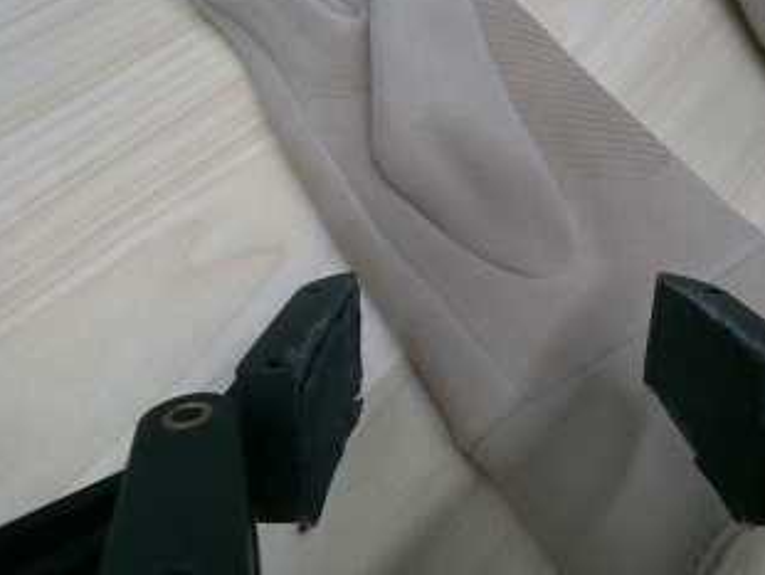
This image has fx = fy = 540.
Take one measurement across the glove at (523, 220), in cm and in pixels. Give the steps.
Real size ≈ 8.6 cm
Edges: (398, 338), (633, 119)
Size in the image = sqrt((633 - 398)^2 + (338 - 119)^2) = 321 px
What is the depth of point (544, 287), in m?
0.120
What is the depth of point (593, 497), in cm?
9.6
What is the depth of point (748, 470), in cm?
7.2
